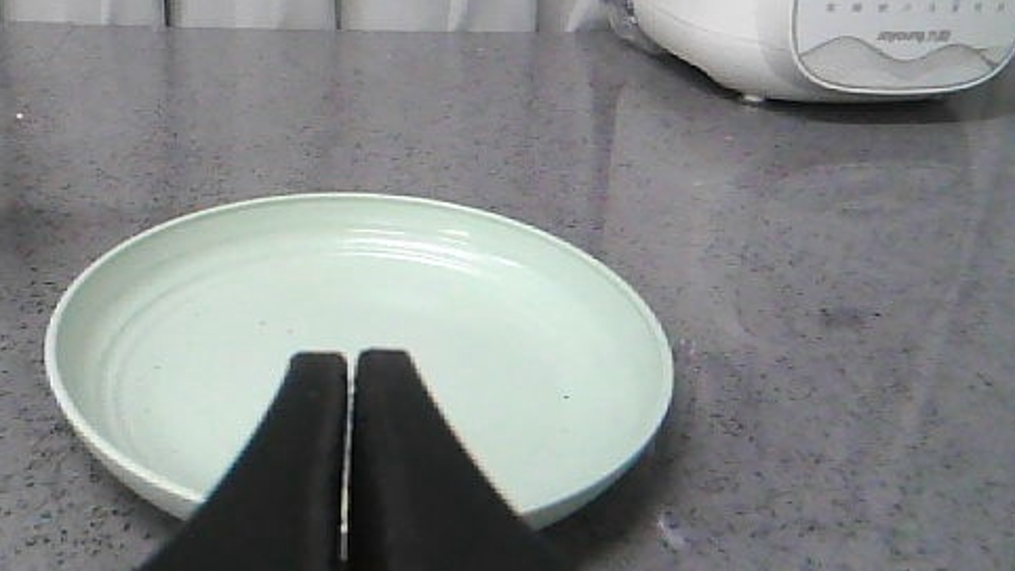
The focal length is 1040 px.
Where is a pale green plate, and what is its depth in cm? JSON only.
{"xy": [544, 357], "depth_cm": 36.5}
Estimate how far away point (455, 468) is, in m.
0.09
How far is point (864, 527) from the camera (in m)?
0.31
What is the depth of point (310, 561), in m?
0.07
